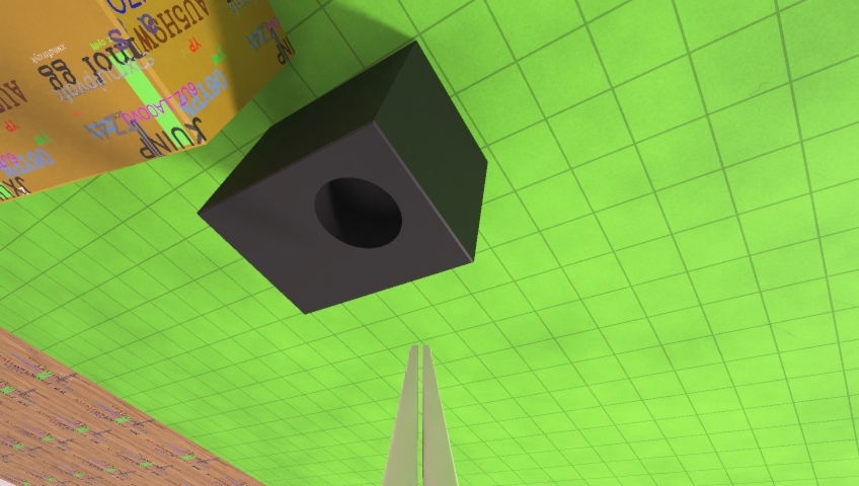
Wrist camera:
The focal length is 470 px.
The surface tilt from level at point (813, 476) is 0°.
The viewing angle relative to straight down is 43°.
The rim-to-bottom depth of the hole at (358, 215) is 1.5 cm.
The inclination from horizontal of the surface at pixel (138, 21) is 90°.
